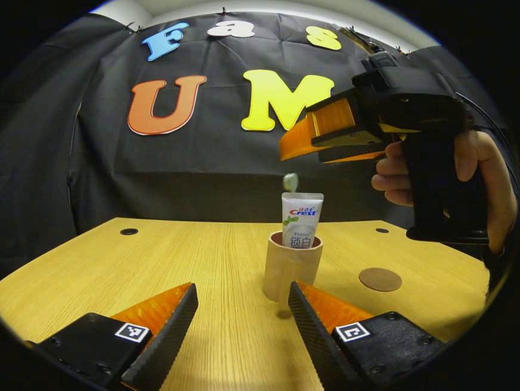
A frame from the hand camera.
1. If your eyes travel down the frame, which of the white toothpaste tube or the beige cup is the final one they meet?
the beige cup
2. A horizontal line sweeps up the photo from the bottom edge. Which of the beige cup or the white toothpaste tube does it touch first?
the beige cup
